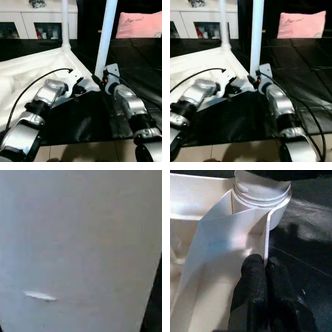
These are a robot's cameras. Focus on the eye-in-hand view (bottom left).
### Report the point-to-point distance between the surface at [107, 222] and the surface at [118, 183].
0.8 centimetres

### I want to know how far the surface at [77, 171] is from the camera.
a: 3.1 centimetres
b: 8.5 centimetres
c: 5.2 centimetres
d: 1.9 centimetres
c

### depth of the surface at [107, 222]
a: 5.8 centimetres
b: 10.2 centimetres
c: 17.9 centimetres
d: 31.4 centimetres
a

### Let me check the distance from the surface at [77, 171] to the surface at [84, 193].
0.4 centimetres

